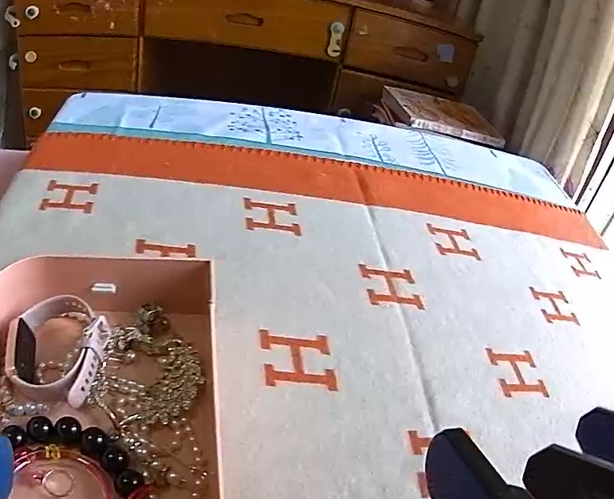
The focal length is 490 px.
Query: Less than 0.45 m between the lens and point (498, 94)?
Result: no
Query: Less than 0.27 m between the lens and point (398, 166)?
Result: no
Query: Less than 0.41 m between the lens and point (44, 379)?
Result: yes
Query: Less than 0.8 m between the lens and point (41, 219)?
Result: yes
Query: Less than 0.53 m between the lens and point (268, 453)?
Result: yes
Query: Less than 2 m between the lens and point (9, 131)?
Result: yes
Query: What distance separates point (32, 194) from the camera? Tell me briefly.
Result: Estimated at 0.372 m.
